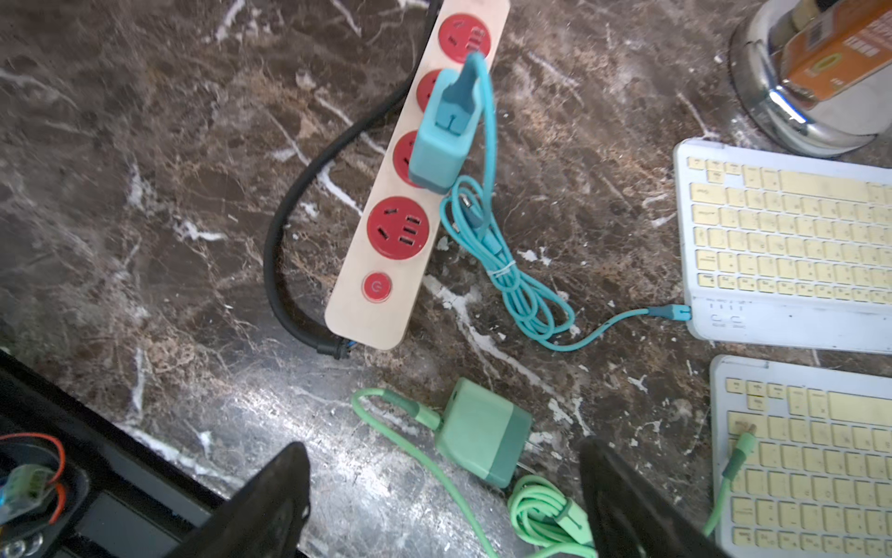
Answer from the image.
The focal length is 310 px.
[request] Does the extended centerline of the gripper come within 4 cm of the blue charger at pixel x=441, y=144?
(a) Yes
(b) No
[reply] (b)
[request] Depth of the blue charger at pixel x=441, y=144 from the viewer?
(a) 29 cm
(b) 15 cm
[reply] (b)
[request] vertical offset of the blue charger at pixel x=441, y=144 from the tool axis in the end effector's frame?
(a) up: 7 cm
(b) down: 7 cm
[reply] (a)
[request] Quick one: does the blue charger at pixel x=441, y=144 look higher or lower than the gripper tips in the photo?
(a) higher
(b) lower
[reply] (a)
